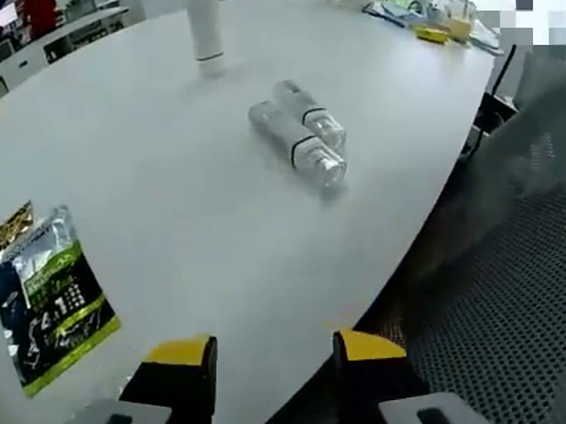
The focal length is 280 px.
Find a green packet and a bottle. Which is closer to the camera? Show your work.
Green packet: at (57, 313), depth ≈ 16.0 cm
Bottle: at (294, 141), depth ≈ 24.0 cm
Compare the depths: 16.0 < 24.0
Answer: green packet
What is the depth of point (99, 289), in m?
0.177
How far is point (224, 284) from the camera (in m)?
0.184
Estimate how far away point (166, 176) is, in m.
0.253
